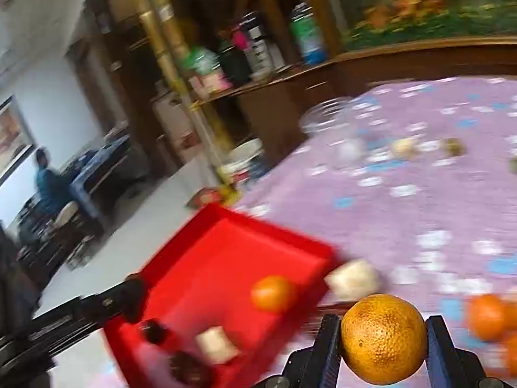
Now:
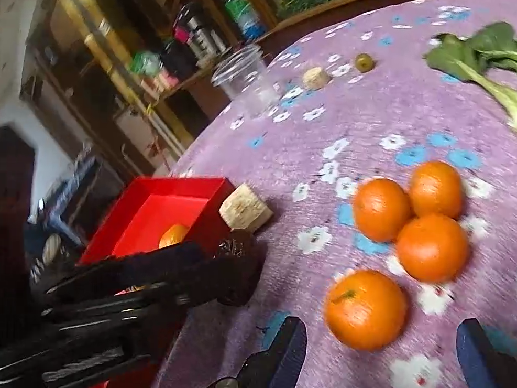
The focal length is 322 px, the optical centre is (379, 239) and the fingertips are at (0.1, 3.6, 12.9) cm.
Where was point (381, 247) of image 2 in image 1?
[481, 345]
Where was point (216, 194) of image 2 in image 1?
[325, 261]
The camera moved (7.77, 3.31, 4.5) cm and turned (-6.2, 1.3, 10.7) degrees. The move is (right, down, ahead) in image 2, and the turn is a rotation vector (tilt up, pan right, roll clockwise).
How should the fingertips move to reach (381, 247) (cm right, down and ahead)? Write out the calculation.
In image 1: (481, 345)
Lens distortion: too large to triangulate
Estimated depth ≈ 18.1 cm
Right of the camera = (x − centre x) × depth ÷ focal length = (381 − 379) × 18.1 ÷ 322 = 0.1 cm
Down from the camera = (y − centre y) × depth ÷ focal length = (247 − 239) × 18.1 ÷ 322 = 0.4 cm
From the fingertips = (right, down, depth) − fingertips = (0.1, 0.4, 18.1) − (0.1, 3.6, 12.9) = (0.0, -3.2, 5.2) cm
Between the fingers? no
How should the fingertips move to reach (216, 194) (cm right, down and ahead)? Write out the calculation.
In image 1: (325, 261)
Lens distortion: too large to triangulate
Estimated depth ≈ 23.1 cm
Right of the camera ≈ -13.0 cm
Down from the camera ≈ -3.6 cm
From the fingertips = (right, down, depth) − fingertips = (-13.0, -3.6, 23.1) − (0.1, 3.6, 12.9) = (-13.1, -7.2, 10.2) cm
Between the fingers? no
